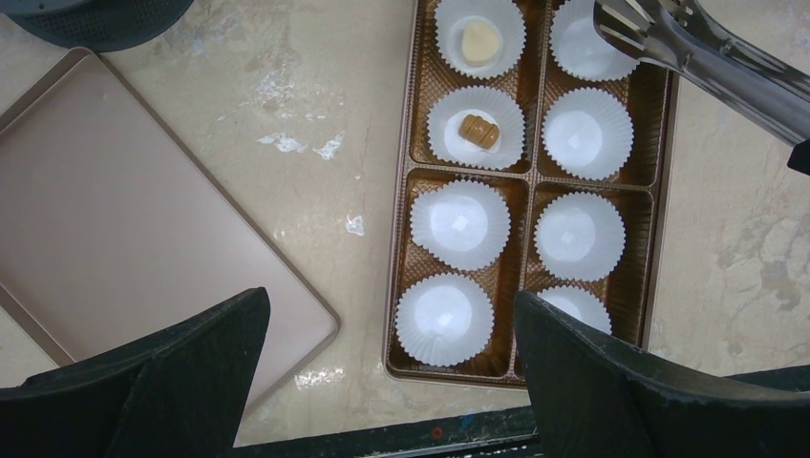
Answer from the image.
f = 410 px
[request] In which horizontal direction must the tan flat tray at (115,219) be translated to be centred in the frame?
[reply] right
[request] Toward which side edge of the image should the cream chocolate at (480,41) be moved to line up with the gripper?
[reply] left
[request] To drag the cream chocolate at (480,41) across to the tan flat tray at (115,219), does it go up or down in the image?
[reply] down
